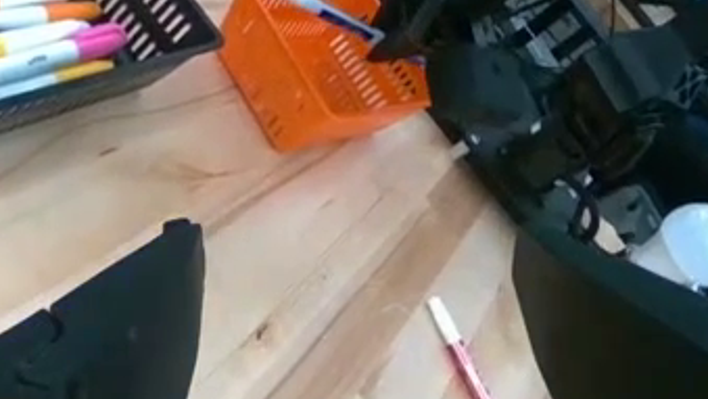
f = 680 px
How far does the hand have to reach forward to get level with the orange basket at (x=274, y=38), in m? 0.304 m
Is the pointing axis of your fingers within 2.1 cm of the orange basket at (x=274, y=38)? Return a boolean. false
